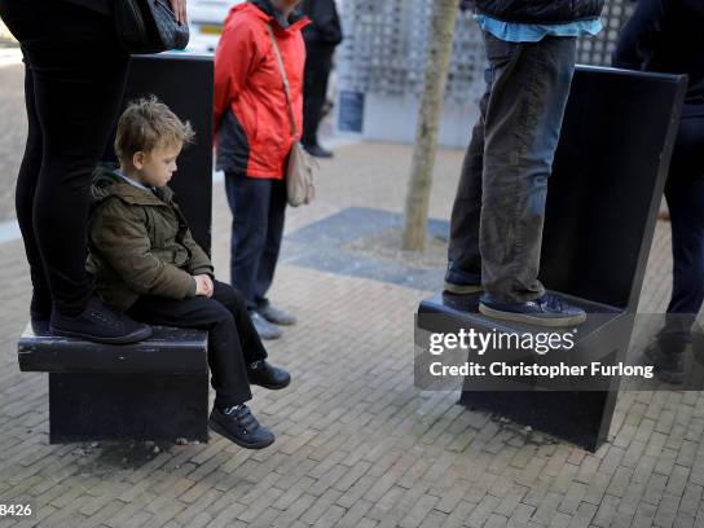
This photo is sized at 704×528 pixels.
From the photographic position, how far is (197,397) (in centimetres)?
344

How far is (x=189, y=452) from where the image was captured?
3550 millimetres

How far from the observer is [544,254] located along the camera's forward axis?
373 centimetres

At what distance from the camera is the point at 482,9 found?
324cm

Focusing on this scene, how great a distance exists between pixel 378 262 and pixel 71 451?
3303 millimetres

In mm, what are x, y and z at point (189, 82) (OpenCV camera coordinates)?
(-607, -680, 3359)

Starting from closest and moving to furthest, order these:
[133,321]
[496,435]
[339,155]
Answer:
[133,321], [496,435], [339,155]

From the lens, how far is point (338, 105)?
11.9 metres

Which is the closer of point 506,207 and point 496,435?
point 506,207

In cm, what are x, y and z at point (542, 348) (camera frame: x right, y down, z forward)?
(70, 31, 330)

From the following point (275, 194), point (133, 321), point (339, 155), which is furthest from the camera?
point (339, 155)

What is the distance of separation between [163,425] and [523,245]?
1520mm

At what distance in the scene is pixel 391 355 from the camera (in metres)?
4.71

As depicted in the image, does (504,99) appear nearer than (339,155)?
Yes

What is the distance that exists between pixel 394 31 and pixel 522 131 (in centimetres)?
854

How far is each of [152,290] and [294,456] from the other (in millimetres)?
917

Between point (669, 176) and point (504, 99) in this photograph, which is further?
point (669, 176)

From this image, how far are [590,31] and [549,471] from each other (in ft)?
5.53

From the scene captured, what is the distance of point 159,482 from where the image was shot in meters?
3.31

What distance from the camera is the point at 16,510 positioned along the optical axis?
3.07 meters

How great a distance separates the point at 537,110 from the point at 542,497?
143cm

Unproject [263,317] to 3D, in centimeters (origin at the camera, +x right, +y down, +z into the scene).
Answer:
(-50, 30, 504)

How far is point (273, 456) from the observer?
3.57 m
